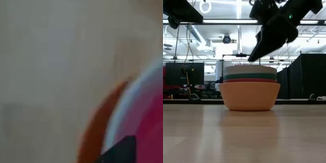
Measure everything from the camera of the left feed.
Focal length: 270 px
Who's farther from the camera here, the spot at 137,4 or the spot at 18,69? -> spot at 137,4
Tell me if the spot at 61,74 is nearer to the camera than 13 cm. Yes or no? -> no
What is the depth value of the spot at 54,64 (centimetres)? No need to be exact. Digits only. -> 26
